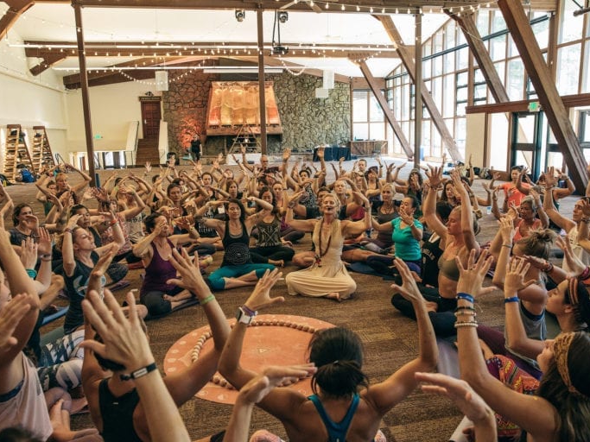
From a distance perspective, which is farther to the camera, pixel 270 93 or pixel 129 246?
pixel 270 93

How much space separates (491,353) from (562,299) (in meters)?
0.68

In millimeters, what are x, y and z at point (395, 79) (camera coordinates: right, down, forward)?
(4891, -6895, 23767)

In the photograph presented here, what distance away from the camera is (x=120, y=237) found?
4209 millimetres

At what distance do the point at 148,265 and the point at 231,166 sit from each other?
14.6 meters

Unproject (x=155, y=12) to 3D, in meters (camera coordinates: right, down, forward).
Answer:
(-4.01, -6.01, 14.07)

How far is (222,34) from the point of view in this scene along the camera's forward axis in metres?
17.1

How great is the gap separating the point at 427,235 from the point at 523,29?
537 cm

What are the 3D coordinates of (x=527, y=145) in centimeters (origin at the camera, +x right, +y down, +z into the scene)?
(635, -207, 1329)

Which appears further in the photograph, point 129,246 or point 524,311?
point 129,246

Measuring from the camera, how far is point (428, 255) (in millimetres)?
4329

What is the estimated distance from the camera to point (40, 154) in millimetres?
17212

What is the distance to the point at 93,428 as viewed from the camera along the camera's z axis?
247cm

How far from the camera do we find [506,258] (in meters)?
2.42

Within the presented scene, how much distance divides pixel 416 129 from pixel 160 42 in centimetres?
1027

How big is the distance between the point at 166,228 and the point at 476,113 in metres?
13.2

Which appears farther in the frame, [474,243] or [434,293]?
[434,293]

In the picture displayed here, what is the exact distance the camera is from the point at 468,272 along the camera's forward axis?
166 centimetres

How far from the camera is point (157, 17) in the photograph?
14565 mm

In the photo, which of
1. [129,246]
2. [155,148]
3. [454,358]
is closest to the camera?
[454,358]

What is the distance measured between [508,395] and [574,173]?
9.98 m

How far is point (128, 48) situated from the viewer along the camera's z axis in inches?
641

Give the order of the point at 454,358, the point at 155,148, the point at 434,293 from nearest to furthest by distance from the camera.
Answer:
the point at 454,358 → the point at 434,293 → the point at 155,148
